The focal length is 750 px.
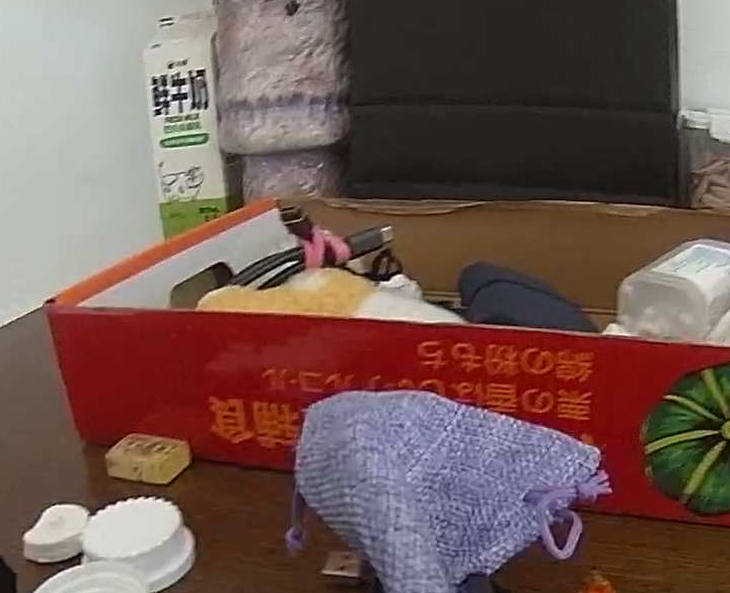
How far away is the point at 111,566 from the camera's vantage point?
221 millimetres

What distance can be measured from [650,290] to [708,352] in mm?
98

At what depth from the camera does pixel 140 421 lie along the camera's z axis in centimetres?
32.0

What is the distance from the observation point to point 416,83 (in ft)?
1.869

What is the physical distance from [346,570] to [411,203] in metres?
0.297

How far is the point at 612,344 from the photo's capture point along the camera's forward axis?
22.9 centimetres

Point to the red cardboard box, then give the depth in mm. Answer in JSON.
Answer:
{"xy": [146, 355], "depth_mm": 303}

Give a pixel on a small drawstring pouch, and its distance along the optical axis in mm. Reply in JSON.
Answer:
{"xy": [430, 481], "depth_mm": 149}

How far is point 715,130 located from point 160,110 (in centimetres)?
48.7

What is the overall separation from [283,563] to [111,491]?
98 millimetres

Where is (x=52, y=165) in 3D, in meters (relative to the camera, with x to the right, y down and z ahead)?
(-0.407, -0.181, 0.912)

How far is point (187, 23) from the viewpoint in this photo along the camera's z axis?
67.8 centimetres

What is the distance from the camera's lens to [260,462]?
30.2cm

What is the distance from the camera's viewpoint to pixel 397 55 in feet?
1.871

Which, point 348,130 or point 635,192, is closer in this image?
point 635,192

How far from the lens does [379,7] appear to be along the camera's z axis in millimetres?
565

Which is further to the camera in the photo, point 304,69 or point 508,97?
point 304,69

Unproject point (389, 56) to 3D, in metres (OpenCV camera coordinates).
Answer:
(0.016, -0.191, 0.573)

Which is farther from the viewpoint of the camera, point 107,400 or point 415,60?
point 415,60
